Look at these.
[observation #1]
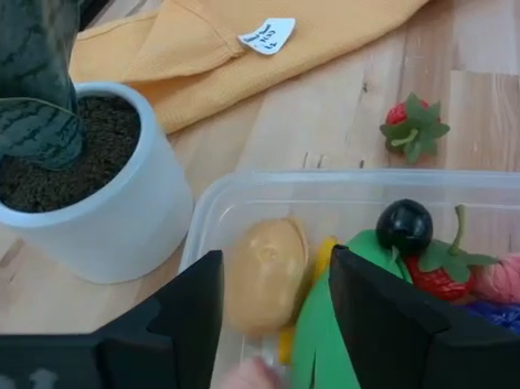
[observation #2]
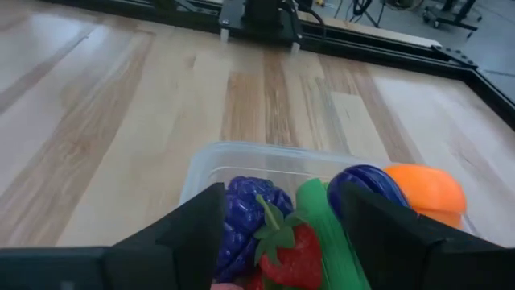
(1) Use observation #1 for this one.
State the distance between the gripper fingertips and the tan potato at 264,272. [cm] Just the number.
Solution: 5.5
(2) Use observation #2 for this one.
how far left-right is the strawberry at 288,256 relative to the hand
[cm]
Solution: right: 0.3
